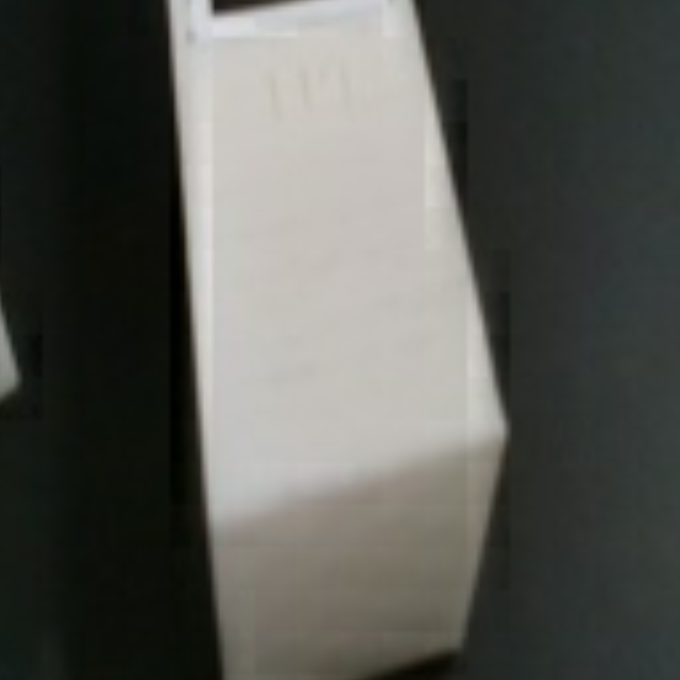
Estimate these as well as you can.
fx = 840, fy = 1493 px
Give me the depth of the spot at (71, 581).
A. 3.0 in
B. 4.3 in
B
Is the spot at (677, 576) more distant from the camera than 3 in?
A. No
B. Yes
B
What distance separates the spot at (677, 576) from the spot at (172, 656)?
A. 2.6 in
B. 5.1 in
A
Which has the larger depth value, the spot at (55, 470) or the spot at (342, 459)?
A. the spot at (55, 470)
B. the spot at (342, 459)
A
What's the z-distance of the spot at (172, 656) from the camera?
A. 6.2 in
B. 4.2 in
B
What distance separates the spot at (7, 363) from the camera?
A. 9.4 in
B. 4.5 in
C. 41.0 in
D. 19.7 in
B
